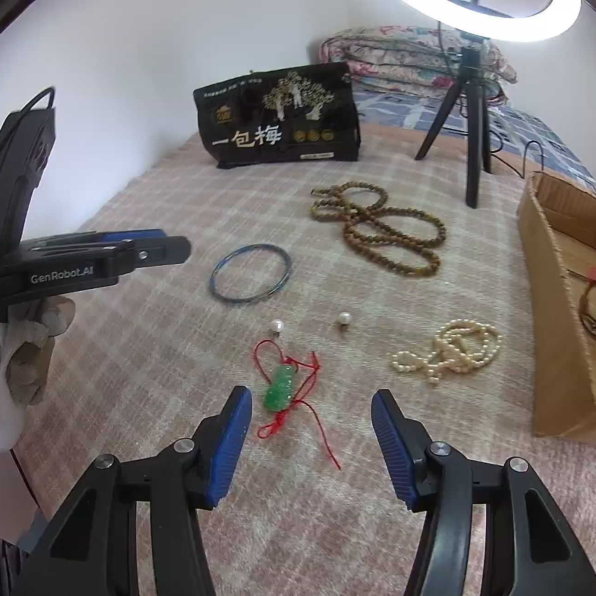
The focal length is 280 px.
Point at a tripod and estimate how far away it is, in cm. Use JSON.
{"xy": [477, 141], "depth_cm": 23.3}
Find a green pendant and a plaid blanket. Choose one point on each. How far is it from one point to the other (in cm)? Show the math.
Green pendant: at (278, 396), depth ~ 16.3 cm
Plaid blanket: at (151, 356), depth ~ 19.7 cm
Gap in the image plane ~ 10.7 cm
Depth gap = 19.7 - 16.3 = 3.4 cm
Total distance = sqrt(gap in the image plane**2 + depth gap**2) = sqrt(10.7**2 + 3.4**2) = 11.2 cm
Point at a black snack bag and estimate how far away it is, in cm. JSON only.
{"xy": [289, 114], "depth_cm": 31.3}
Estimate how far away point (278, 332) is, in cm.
19.4
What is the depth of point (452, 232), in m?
0.23
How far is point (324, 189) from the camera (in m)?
0.30
